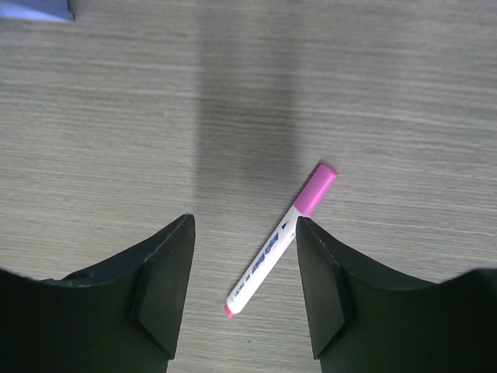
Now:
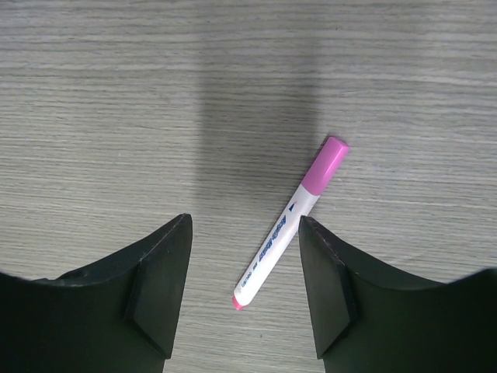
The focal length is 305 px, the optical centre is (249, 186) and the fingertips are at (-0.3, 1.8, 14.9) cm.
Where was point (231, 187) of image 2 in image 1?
[228, 205]
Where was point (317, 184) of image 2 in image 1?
[308, 206]
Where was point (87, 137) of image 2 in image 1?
[92, 153]
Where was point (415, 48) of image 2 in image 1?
[398, 92]
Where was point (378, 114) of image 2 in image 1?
[364, 146]
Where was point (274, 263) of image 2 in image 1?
[265, 275]
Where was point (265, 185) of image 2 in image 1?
[260, 205]
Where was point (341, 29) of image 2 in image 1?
[335, 72]
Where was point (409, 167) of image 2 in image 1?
[389, 193]
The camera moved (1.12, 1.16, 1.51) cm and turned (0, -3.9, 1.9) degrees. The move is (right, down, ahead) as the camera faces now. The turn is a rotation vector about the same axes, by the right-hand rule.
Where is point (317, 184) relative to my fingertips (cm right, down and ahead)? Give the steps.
Same point in image 1: (308, 206)
Lens distortion: small
With the camera's turn undone = (308, 206) rotated by (0, 3.9, -1.9) degrees = (331, 204)
Disparity in y = 204 - 184 = 20 px
Pixels from centre = 204 - 186 = 18 px
Depth = (focal length * move down - pixels from centre * move ahead) / disparity = (305 * 1.16 - 18 * 1.51) / 20 = (353.8 - 27.18) / 20 = 326.62 / 20 = 16.3 cm
Right of the camera = (x - centre x) * depth / focal length = (317 - 249) * 16.3 / 305 = 3.6 cm
Down from the camera = (y - centre y) * depth / focal length = (184 - 186) * 16.3 / 305 = -0.1 cm
Offset = (right, down, depth) - fingertips = (3.6, -0.1, 16.3) - (-0.3, 1.8, 14.9) = (3.9, -1.9, 1.4) cm
Is that point where the fingertips would close? no
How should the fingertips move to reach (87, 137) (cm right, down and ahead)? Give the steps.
Same point in image 1: (92, 153)
Lens distortion: small
With the camera's turn undone = (92, 153) rotated by (0, 3.9, -1.9) degrees = (116, 159)
Disparity in x = 116 - 87 = 29 px
Pixels from centre = 116 - 249 = -133 px
Depth = (focal length * move right - pixels from centre * move ahead) / disparity = (305 * 1.12 - (-133) * 1.51) / 29 = (341.6 - (-200.83)) / 29 = 542.43 / 29 = 18.7 cm
Right of the camera: about -10.1 cm
Down from the camera: about -3.0 cm
Offset = (right, down, depth) - fingertips = (-10.1, -3.0, 18.7) - (-0.3, 1.8, 14.9) = (-9.8, -4.8, 3.8) cm
Is that point where the fingertips would close? no
